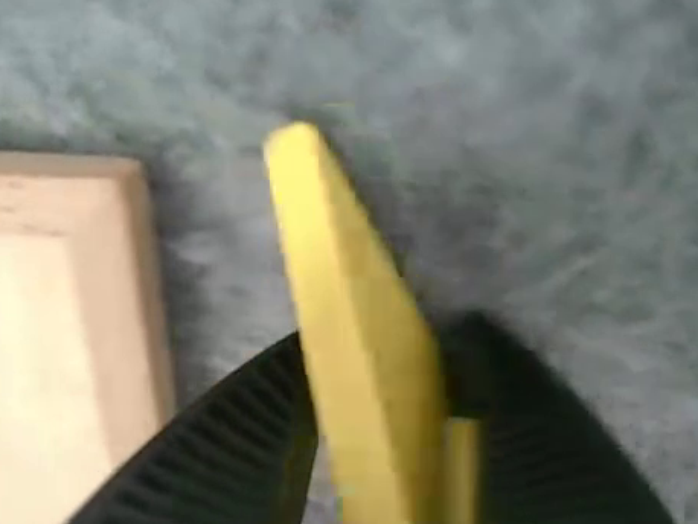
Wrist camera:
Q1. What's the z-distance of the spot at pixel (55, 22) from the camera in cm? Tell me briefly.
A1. 9.7 centimetres.

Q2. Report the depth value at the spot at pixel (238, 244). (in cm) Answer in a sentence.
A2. It's 11.2 centimetres away.

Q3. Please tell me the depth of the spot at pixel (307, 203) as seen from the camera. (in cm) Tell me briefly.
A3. Roughly 10.0 centimetres from the viewpoint.

